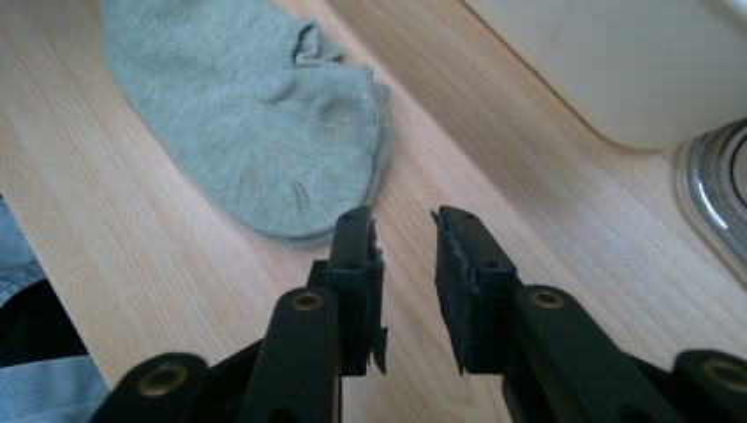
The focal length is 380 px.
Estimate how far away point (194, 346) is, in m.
0.16
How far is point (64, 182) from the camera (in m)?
0.18
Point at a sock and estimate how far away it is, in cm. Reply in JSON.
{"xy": [263, 115], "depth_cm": 16.6}
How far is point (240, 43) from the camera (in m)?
0.17
